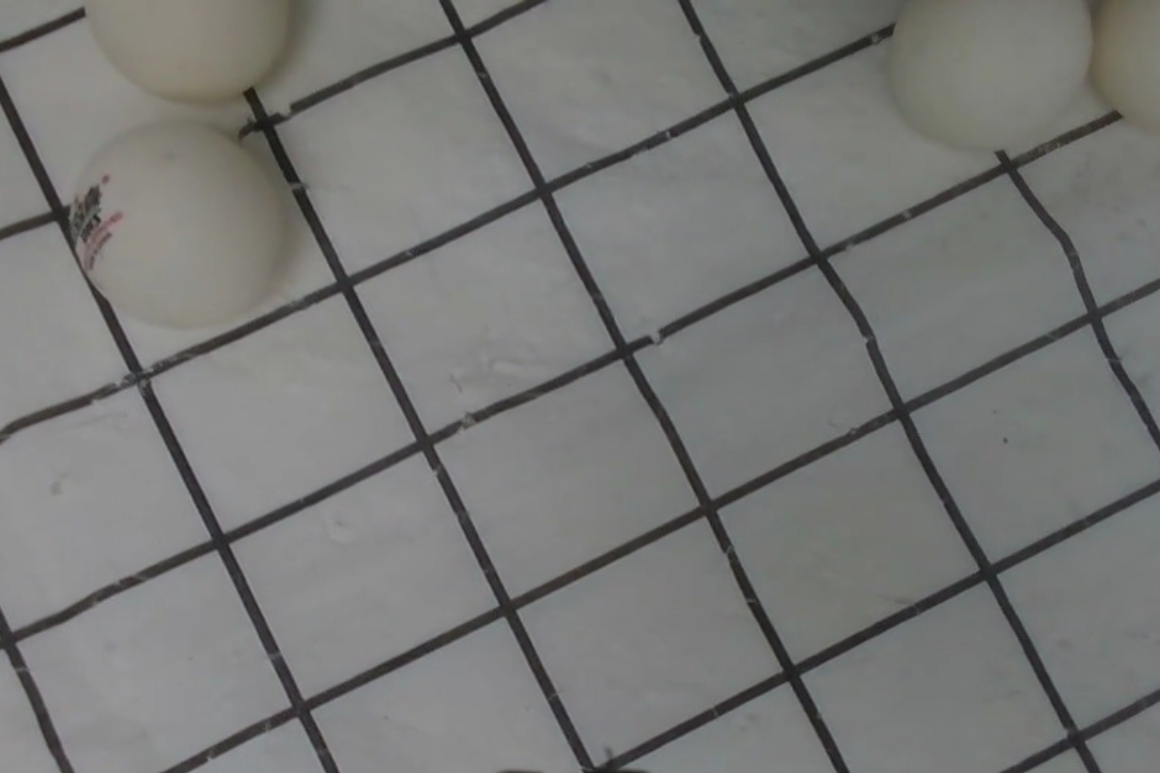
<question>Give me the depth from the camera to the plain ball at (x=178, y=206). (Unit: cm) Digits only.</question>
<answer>24.6</answer>
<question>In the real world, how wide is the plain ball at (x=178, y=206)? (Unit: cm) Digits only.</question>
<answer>3.9</answer>
